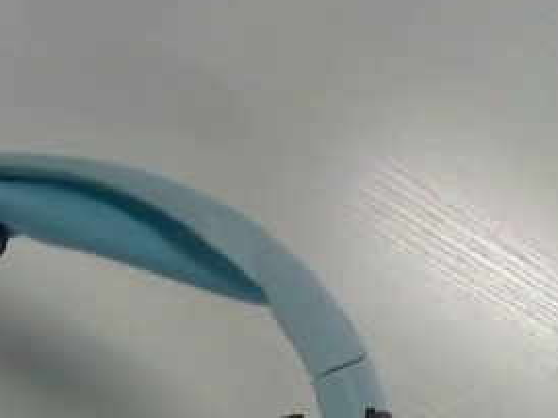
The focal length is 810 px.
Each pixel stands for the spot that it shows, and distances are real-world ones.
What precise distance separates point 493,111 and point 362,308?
12.7 centimetres

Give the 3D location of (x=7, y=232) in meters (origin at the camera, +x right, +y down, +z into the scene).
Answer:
(-0.073, 0.007, 0.230)

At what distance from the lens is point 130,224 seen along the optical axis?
204 mm

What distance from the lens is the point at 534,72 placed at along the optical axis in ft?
1.433

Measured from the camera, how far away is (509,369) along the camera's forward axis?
40.5 centimetres

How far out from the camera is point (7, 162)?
0.692 ft

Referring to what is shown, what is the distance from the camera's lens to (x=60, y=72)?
42.3 centimetres

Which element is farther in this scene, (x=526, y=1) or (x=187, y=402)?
(x=526, y=1)

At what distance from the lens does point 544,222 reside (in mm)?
421

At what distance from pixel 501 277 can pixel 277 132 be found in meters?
0.137

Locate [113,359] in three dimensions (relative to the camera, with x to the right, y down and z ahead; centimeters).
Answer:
(-8.0, 7.3, 39.7)

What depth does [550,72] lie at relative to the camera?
17.21 inches

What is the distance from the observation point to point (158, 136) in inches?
16.51

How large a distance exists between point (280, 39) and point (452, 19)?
0.092m

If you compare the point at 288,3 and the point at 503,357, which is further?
the point at 288,3

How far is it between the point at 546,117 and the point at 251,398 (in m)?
0.215

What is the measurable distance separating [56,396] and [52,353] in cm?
2.1

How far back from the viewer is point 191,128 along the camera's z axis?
1.382ft

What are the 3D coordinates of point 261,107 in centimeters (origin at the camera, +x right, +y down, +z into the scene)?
(-0.8, -5.0, 42.5)

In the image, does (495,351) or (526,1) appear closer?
(495,351)

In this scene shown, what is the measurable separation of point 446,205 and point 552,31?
0.114 metres
